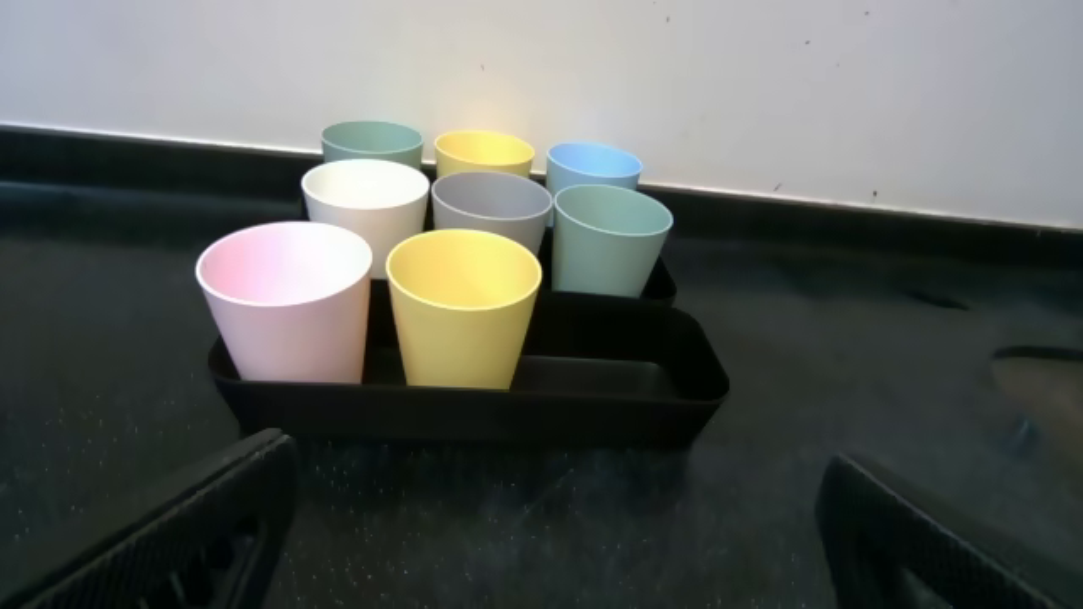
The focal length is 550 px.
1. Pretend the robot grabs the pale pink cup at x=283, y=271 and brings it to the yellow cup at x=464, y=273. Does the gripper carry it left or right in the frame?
right
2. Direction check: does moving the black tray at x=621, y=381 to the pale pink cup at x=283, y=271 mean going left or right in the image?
left
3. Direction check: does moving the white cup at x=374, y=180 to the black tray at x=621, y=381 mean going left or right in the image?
right
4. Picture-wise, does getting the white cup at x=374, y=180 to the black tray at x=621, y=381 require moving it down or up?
down
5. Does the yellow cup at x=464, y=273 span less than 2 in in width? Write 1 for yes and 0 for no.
0
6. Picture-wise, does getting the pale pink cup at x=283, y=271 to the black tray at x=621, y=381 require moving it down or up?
down
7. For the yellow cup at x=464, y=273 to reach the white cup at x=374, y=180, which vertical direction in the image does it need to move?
up
